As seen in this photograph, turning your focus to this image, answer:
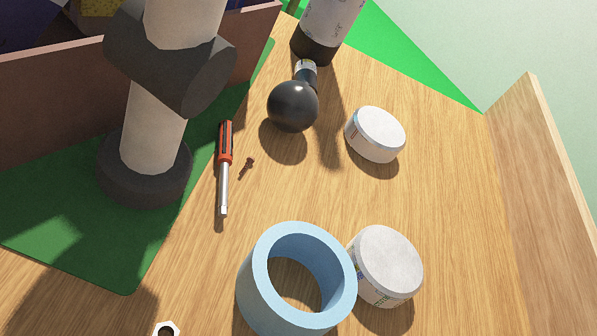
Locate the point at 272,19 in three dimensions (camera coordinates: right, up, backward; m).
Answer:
(-0.031, 0.179, -0.514)

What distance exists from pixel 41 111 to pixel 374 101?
47.8 cm

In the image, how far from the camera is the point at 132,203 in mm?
388

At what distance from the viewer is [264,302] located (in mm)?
347

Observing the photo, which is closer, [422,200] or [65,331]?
[65,331]

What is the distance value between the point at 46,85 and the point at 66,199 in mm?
102

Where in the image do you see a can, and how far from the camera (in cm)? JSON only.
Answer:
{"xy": [385, 267], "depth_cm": 43.7}

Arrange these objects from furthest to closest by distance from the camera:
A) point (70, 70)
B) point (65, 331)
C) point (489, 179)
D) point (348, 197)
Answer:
point (489, 179) > point (348, 197) > point (70, 70) > point (65, 331)

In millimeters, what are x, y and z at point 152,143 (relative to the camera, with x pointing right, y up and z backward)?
(-122, 20, -355)

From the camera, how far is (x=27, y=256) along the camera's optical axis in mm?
338

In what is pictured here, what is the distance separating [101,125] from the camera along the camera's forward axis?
1.386 ft

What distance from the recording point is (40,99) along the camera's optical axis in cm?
34.2

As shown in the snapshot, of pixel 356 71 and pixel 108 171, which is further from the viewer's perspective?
pixel 356 71

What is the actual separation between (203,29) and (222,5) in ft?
0.07

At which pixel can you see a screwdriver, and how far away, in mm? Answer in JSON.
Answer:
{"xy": [224, 164], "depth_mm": 459}

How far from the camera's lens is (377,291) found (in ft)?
1.39

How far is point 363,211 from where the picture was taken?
52.4 centimetres

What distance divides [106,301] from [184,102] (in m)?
0.17

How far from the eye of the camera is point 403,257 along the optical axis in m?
0.46

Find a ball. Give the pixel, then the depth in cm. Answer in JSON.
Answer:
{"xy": [292, 107], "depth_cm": 50.6}
